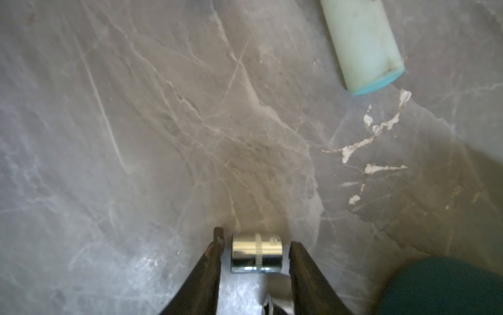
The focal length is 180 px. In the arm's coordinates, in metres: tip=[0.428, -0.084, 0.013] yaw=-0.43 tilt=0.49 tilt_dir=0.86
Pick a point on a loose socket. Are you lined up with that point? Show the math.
Loose socket: pixel (257, 252)
Spot straight below the gripper: (252, 252)
Gap right in the picture ≈ 0.002 m
Gap up in the picture ≈ 0.003 m
Picture right, in the arm's axes = (cos(yaw), sin(yaw)) = (cos(-0.43), sin(-0.43)) = (0.909, -0.417)
Picture up, in the arm's axes = (-sin(yaw), cos(yaw)) = (0.417, 0.909)
Move = gap right · picture right + gap up · picture up = 0.002 · (0.909, -0.417) + 0.003 · (0.417, 0.909) = (0.003, 0.002) m
Target = tip + move = (0.428, -0.084) + (0.003, 0.002) = (0.431, -0.082) m
Distance to move = √(0.003² + 0.002²) = 0.004 m
Lined up (within 0.02 m)? 0.004 < 0.02, so yes
